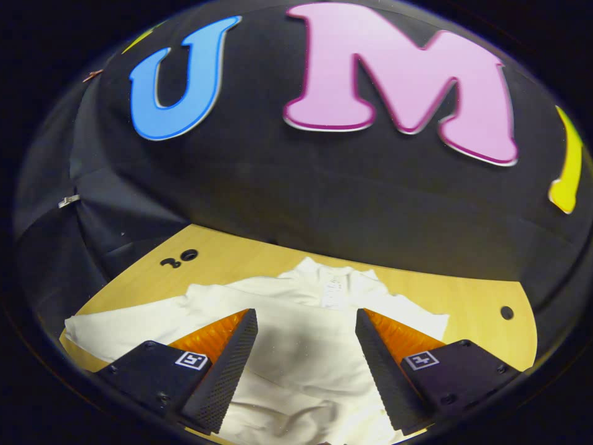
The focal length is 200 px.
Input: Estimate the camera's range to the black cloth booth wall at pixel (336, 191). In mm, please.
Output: 338 millimetres
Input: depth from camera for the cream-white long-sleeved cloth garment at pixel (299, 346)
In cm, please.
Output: 25.9 centimetres
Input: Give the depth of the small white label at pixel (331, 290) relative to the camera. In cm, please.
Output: 38.2 centimetres
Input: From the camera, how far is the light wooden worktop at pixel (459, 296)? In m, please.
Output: 0.332 metres
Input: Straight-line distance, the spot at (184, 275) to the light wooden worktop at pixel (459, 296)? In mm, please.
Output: 697 millimetres
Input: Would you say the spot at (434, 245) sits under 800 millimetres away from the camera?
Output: yes
